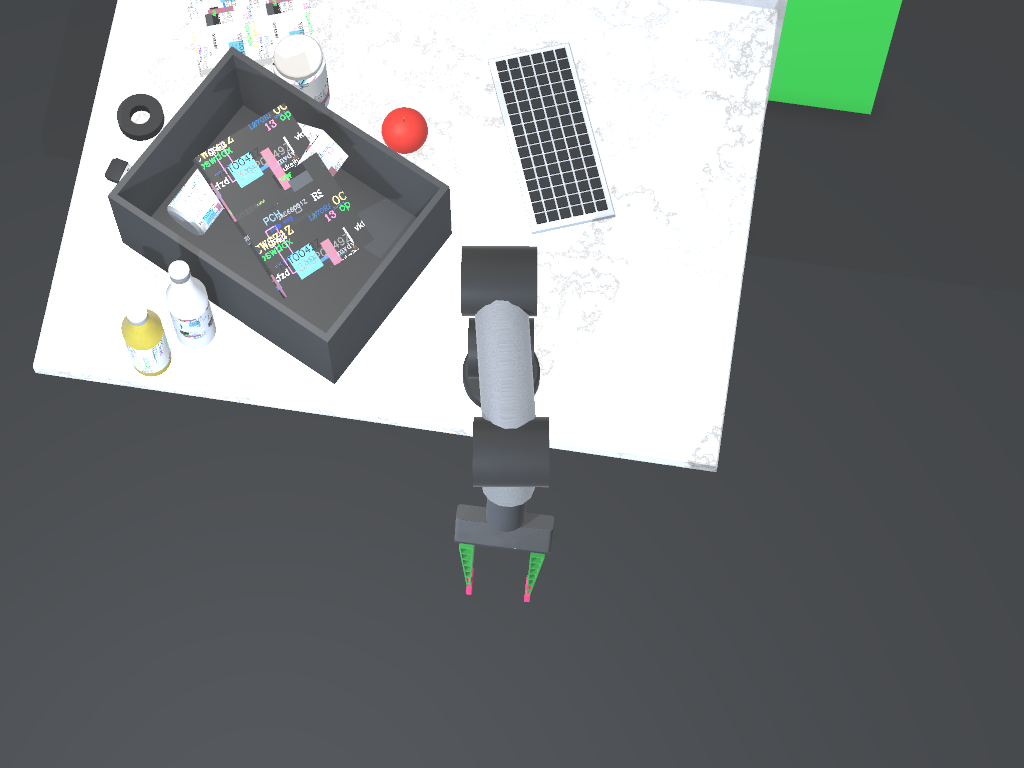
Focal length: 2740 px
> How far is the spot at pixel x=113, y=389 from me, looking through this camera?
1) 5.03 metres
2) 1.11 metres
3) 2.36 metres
1
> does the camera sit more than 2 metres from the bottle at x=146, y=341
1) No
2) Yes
2
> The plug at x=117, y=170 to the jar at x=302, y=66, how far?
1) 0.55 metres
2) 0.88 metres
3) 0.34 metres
3
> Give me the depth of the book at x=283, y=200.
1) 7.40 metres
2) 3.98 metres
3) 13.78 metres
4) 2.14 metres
2
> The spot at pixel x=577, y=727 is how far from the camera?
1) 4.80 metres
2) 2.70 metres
1
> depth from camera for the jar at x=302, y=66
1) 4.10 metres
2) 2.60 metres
1
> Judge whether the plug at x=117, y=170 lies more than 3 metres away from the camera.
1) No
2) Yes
2
